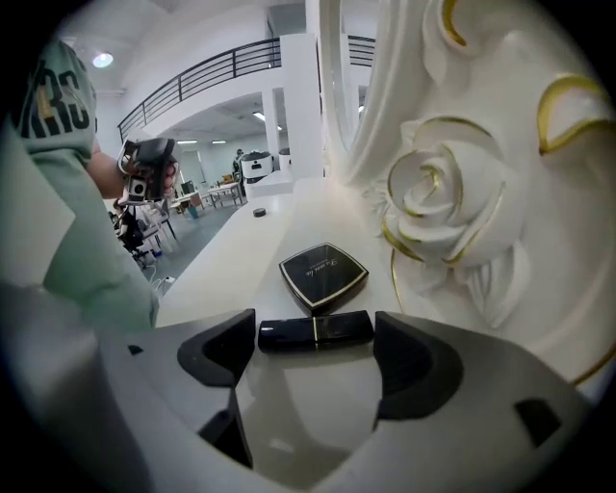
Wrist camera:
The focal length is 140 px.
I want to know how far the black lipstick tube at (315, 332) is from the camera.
It's about 9.2 centimeters away.
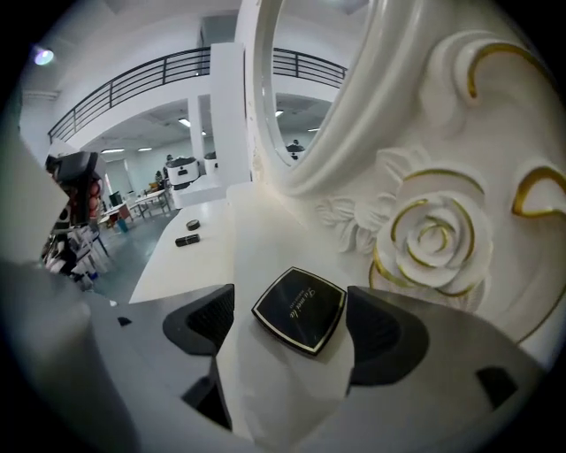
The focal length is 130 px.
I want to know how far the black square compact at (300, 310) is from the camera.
It's about 10.4 centimeters away.
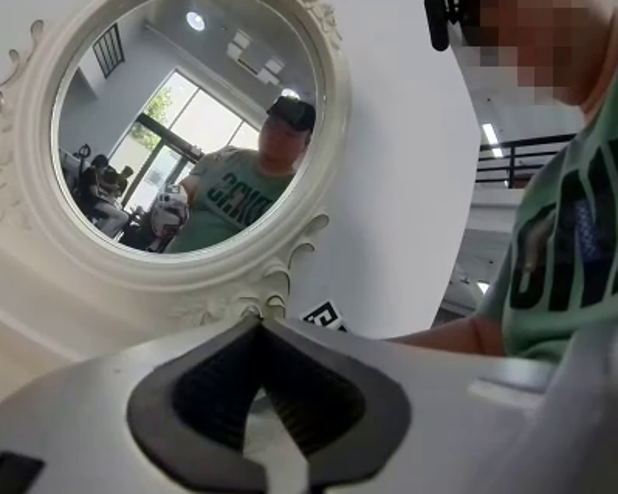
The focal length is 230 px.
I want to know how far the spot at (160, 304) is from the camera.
It's about 31.7 centimeters away.
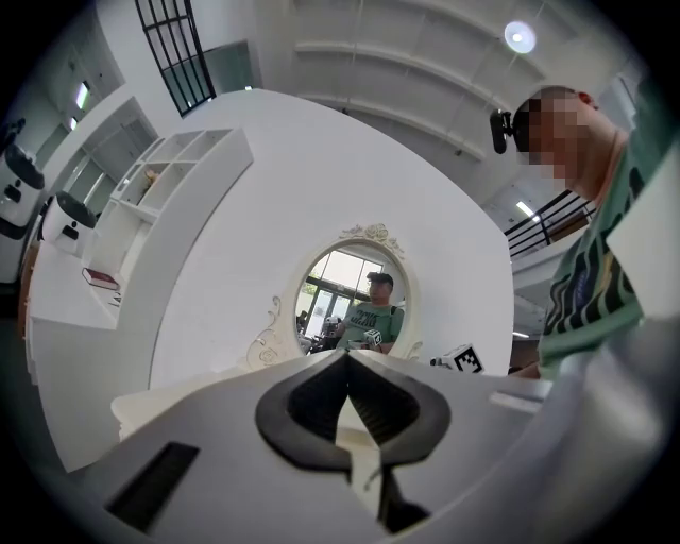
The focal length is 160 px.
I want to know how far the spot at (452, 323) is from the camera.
It's about 64.2 centimeters away.
